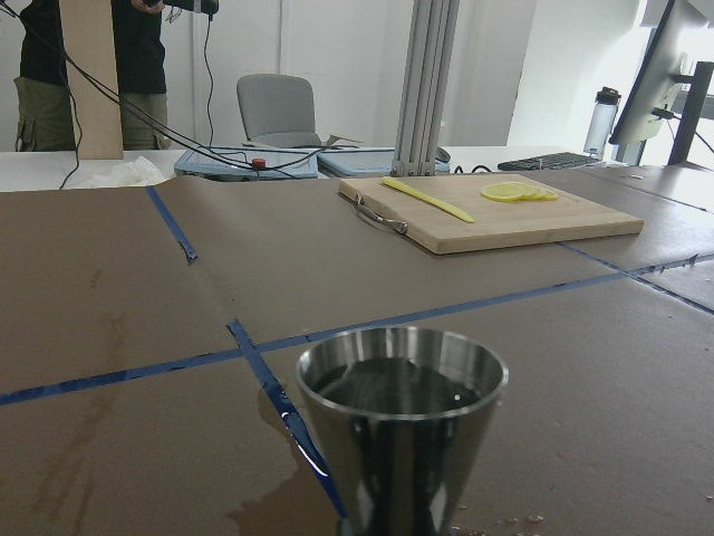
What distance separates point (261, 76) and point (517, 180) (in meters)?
1.642

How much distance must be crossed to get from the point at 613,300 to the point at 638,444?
207 mm

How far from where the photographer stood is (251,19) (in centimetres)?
242.8

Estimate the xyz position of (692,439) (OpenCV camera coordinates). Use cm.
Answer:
(19.7, 9.9, 30.3)

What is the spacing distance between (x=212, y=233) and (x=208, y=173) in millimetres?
574

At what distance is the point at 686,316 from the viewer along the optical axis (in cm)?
45.9

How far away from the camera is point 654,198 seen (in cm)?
87.5

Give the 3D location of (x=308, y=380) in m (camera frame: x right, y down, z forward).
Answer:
(-0.018, 0.040, 0.192)

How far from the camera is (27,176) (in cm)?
99.2

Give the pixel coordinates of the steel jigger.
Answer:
(402,430)

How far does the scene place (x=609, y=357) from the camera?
1.246ft

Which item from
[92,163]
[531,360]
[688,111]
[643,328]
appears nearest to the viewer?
[531,360]

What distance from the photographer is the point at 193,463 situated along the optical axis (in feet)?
0.825

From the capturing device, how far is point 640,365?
37.4 centimetres

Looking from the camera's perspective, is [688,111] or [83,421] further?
[688,111]

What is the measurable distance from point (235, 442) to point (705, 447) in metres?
0.266

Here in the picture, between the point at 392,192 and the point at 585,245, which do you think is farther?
the point at 392,192

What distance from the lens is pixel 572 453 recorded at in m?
0.283
